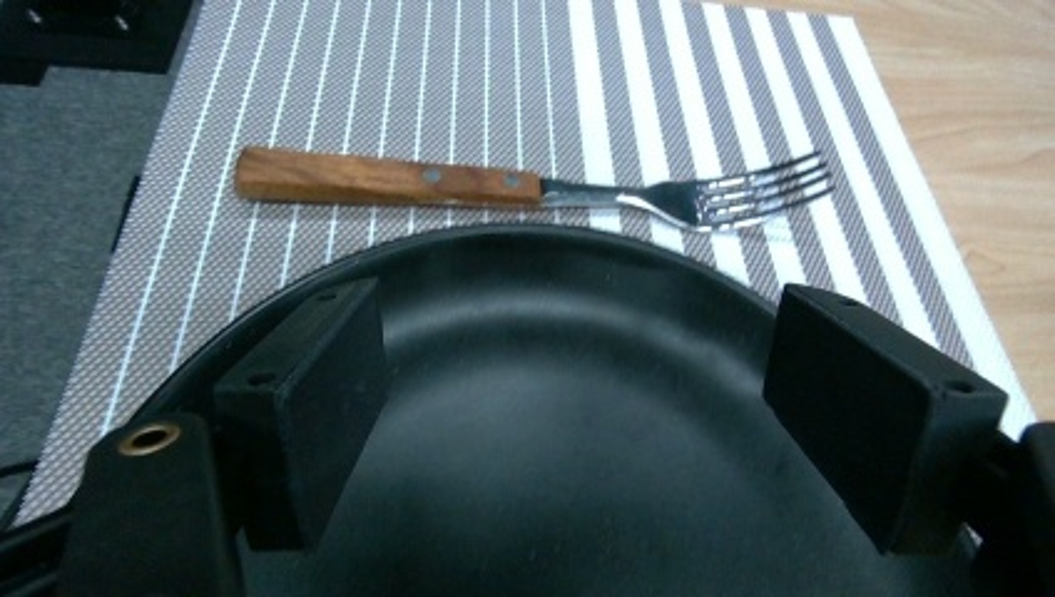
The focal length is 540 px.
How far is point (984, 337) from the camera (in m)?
0.20
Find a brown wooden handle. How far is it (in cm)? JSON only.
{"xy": [279, 175], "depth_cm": 17.1}
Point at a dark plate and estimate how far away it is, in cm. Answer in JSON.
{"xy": [583, 466], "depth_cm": 15.0}
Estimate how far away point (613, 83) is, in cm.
22.9
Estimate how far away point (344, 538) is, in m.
0.13
